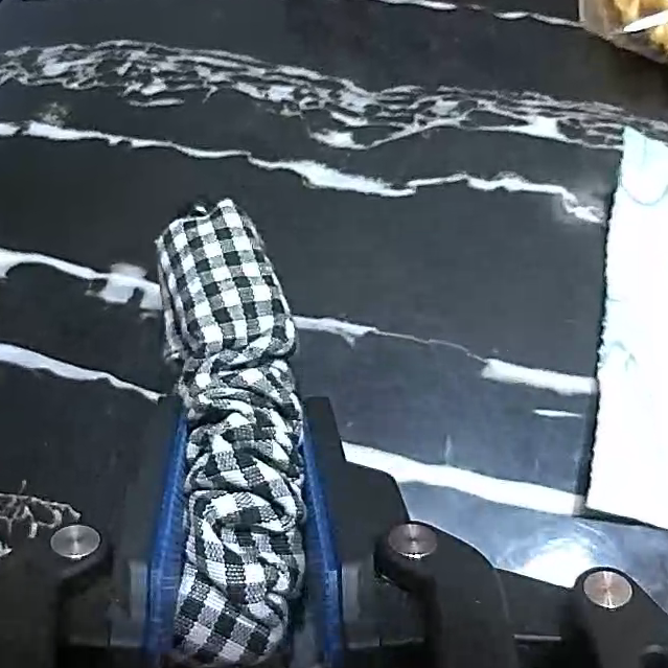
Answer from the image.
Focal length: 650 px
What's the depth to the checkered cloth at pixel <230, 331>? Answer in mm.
About 118 millimetres.
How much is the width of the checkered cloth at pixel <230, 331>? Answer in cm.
About 1.9 centimetres.
